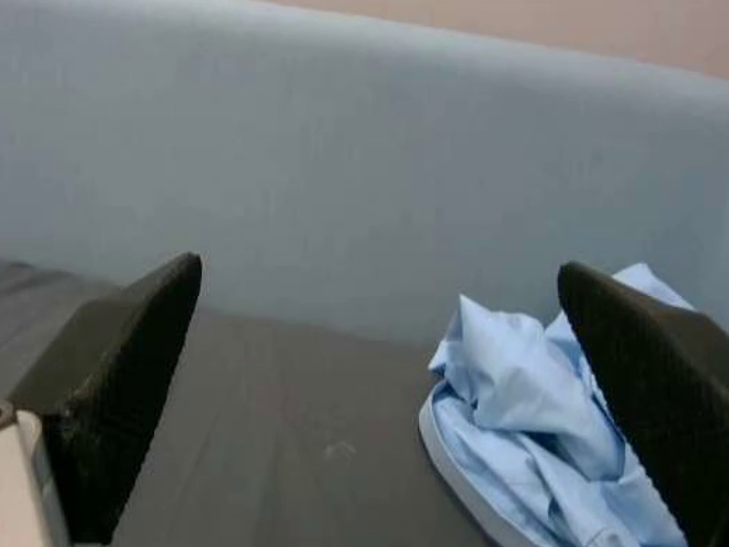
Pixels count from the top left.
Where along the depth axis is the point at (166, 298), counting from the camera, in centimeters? I'd say 10.4 centimeters.
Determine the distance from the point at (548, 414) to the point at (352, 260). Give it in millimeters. roughly 392 millimeters
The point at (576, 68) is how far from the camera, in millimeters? Maybe 709 millimeters.
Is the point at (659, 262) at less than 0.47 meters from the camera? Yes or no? no
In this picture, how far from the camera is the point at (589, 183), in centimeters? The point at (589, 183) sits about 72.5 centimeters away.
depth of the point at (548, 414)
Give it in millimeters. Depth: 423 millimeters.
